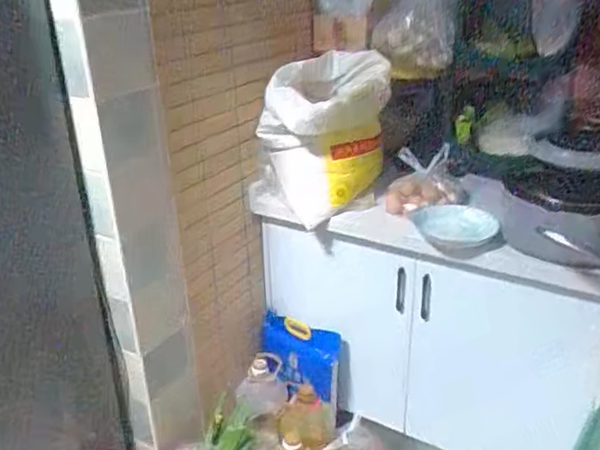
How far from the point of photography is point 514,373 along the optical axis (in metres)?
1.607

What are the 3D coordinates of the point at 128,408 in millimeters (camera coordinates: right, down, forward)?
(-442, 471, 1499)

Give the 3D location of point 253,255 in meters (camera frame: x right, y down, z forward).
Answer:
(-0.137, 0.089, 1.721)

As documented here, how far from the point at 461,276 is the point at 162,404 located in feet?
2.742

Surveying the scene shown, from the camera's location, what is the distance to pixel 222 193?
62.25 inches

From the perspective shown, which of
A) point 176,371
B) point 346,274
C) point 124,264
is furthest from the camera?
point 346,274

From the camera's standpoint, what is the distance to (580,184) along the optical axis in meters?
1.310

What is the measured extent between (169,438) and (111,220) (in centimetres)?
64.4

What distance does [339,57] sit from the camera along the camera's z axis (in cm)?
158.1

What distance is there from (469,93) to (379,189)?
390 mm

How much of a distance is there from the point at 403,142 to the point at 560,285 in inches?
21.52

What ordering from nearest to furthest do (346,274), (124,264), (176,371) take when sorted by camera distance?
(124,264) → (176,371) → (346,274)

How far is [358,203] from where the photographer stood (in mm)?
1622

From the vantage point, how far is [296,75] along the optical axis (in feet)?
4.831

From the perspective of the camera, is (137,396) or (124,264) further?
(137,396)

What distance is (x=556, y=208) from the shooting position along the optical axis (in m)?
1.328

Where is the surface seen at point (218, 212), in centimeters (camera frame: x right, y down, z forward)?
(-22.3, -3.5, 160.1)

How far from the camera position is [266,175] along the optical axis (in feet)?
5.448

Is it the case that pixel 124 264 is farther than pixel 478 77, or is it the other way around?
pixel 478 77

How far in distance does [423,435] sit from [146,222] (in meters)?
1.087

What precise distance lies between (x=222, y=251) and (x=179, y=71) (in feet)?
2.079

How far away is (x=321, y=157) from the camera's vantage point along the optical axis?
157.7cm

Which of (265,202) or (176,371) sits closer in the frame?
(176,371)
